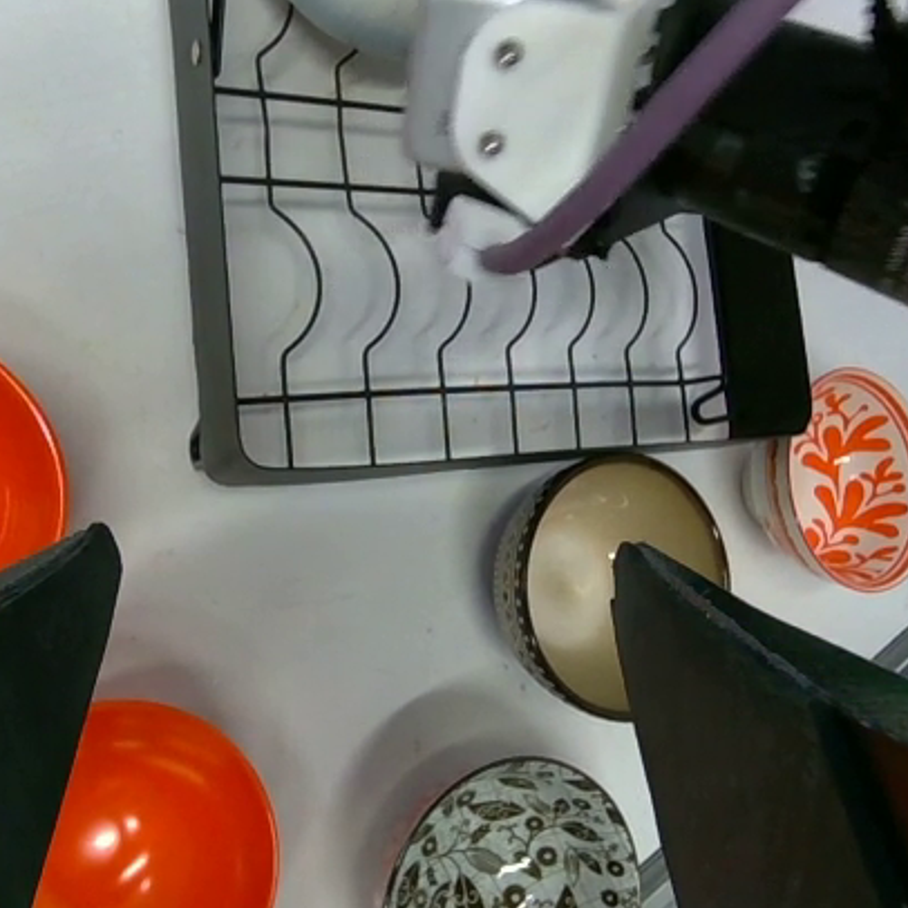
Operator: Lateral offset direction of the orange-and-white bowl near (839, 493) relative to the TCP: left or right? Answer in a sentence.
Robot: Relative to the end effector, the orange-and-white bowl near (839, 493) falls on the right.
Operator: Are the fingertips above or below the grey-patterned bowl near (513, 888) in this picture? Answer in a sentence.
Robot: The fingertips appear above the grey-patterned bowl near (513, 888) in the picture.
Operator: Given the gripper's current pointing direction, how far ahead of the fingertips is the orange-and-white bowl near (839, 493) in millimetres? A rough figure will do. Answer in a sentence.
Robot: In the gripper's forward direction, the gap from the tips to the orange-and-white bowl near (839, 493) measures 218 mm.
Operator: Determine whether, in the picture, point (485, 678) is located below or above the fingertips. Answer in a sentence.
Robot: In the picture, point (485, 678) is below the fingertips.
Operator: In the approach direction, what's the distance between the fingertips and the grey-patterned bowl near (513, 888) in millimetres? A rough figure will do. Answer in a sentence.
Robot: Projected onto the approach axis, the distance from the fingertips to the grey-patterned bowl near (513, 888) comes to 14 mm.
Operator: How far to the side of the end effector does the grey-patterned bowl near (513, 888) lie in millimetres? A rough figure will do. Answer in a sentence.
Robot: Compared with the fingertips, the grey-patterned bowl near (513, 888) sits off to the side by 56 mm to the right.
